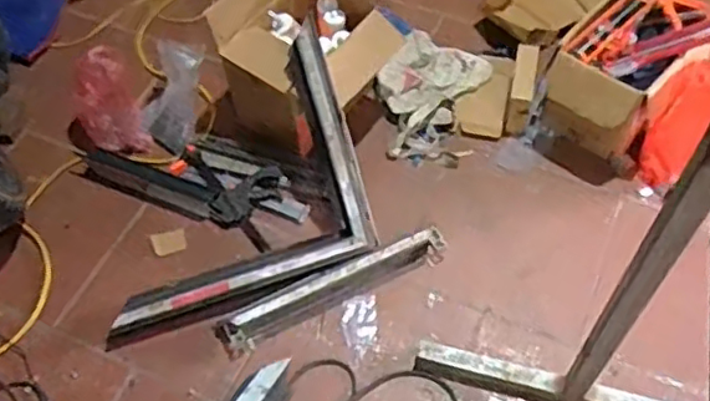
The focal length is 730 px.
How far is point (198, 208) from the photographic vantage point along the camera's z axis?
170.3 centimetres

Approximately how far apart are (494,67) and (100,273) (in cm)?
108.4

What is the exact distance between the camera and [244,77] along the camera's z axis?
175.4cm

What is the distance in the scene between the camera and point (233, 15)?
1.631 m

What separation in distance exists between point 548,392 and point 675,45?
0.819 meters

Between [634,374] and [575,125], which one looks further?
[575,125]

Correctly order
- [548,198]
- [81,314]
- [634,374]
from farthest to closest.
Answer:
[548,198] > [81,314] > [634,374]

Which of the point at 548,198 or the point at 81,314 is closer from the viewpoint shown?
the point at 81,314

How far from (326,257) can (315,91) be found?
348mm

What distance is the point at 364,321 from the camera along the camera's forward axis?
60.09 inches

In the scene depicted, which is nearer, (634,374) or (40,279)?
(634,374)

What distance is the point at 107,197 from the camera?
1.736m

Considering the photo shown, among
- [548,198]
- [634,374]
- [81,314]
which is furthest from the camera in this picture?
[548,198]

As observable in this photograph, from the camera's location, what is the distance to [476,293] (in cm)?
151.3

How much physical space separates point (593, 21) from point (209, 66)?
911mm

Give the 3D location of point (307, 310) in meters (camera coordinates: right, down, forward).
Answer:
(-0.097, 0.230, 1.528)

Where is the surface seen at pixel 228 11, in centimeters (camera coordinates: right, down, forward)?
(-27.8, -41.5, 161.7)

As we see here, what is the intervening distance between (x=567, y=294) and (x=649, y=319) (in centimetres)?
16.9

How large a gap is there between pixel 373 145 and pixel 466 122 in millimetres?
236

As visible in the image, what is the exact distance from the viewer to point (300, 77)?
1575 mm

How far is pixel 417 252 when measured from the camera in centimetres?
157.8

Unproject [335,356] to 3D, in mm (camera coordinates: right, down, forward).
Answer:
(-39, 314, 1474)

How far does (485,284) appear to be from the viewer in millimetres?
1508
